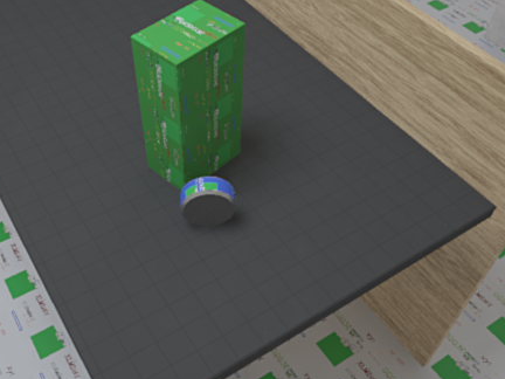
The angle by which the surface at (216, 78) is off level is 90 deg.
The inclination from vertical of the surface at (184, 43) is 90 deg.
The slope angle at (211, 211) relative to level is 90 deg.
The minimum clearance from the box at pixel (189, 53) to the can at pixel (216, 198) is 4 centimetres.
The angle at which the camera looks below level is 48 deg.
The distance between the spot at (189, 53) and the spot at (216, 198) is 21 centimetres.
